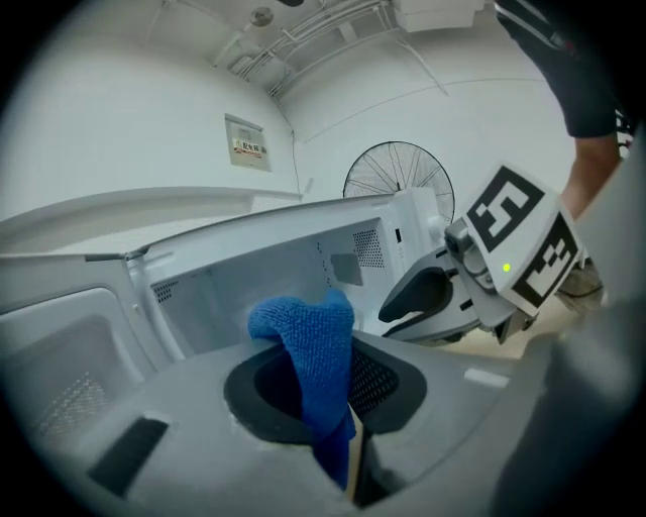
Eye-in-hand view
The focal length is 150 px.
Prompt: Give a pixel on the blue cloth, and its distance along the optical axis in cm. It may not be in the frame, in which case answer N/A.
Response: (308, 348), 6 cm

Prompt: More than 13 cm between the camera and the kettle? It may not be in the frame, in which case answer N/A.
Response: N/A

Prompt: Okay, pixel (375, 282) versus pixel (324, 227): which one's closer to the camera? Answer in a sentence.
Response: It looks like pixel (324, 227) is nearer.

